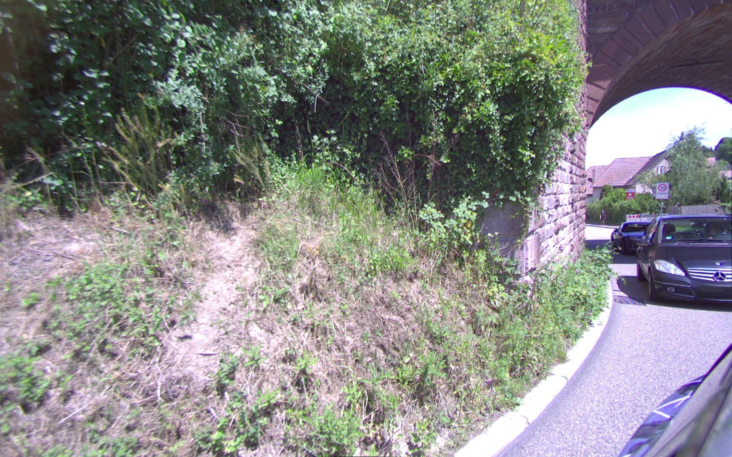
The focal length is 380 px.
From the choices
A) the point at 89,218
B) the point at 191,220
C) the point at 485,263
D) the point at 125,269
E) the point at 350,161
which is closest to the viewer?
the point at 125,269

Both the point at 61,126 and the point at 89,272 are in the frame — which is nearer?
the point at 89,272

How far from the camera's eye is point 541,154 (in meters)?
4.36

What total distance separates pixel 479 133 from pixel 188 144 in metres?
2.82

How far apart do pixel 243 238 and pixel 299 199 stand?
0.73 meters

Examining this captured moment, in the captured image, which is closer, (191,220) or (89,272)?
(89,272)

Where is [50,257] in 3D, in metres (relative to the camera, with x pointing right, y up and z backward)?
(-1.84, -0.19, -2.24)

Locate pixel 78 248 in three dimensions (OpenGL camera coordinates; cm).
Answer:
(-175, -15, -235)

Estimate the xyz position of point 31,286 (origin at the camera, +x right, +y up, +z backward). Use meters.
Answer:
(-1.76, -0.32, -2.02)

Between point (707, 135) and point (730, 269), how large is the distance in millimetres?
41687

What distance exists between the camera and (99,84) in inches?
98.5

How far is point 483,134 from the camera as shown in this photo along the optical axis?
13.0 ft

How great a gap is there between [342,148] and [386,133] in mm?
501

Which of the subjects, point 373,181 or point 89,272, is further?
point 373,181

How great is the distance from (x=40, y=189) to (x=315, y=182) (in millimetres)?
2017

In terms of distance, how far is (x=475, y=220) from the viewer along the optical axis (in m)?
4.13

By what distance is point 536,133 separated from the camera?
3.80 m

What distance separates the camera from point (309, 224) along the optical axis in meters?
3.34

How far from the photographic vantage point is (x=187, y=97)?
2.51 meters

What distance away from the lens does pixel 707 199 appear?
38.0 metres

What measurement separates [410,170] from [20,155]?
329 centimetres

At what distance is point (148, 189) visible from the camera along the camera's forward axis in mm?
2875

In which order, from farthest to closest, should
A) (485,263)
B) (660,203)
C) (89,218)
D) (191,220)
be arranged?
(660,203), (485,263), (191,220), (89,218)
